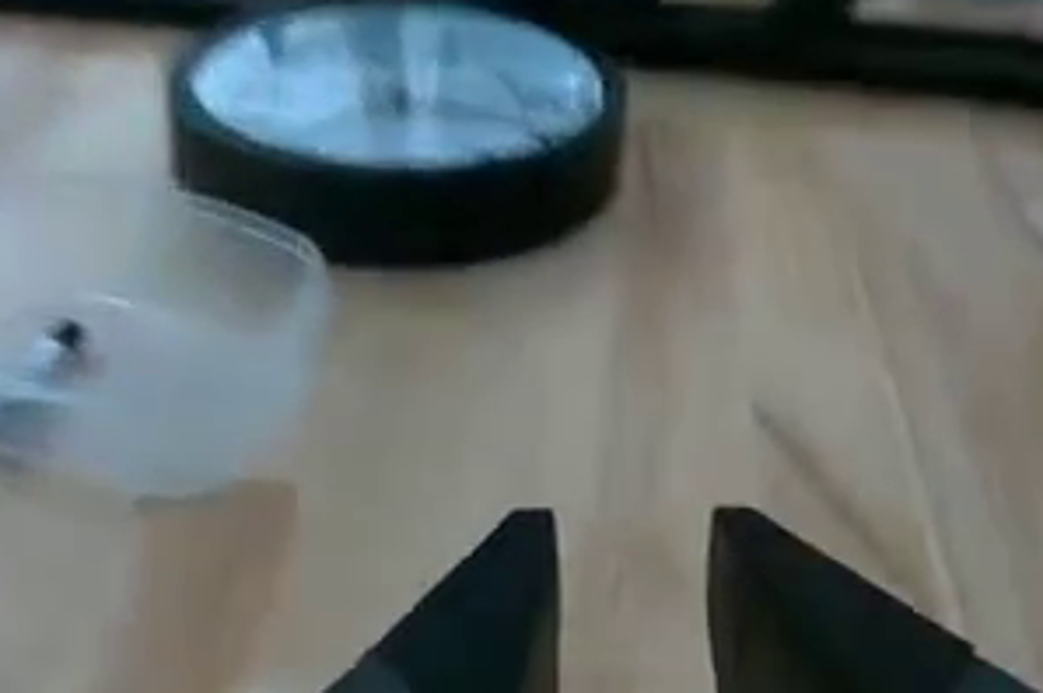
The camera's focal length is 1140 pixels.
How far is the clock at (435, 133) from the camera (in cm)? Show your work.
Actual size ≈ 18.2 cm
Edge pixels: (173, 133), (621, 133)
Size in the image = 621 - 173 = 448 px
Distance = focal length × actual size / size in the image = 1140 × 18.2 / 448 = 46.3 cm
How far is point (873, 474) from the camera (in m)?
0.355
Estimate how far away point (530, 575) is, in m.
0.089
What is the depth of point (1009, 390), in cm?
39.5
